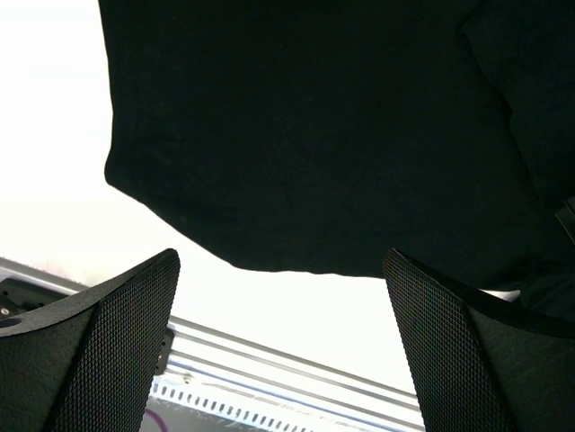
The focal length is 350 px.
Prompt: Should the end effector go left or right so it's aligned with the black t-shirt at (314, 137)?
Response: Right.

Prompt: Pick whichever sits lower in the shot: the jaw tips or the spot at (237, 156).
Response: The jaw tips.

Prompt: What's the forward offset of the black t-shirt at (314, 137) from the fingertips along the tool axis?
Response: 166mm.

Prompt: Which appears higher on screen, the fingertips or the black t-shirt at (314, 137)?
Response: The black t-shirt at (314, 137).

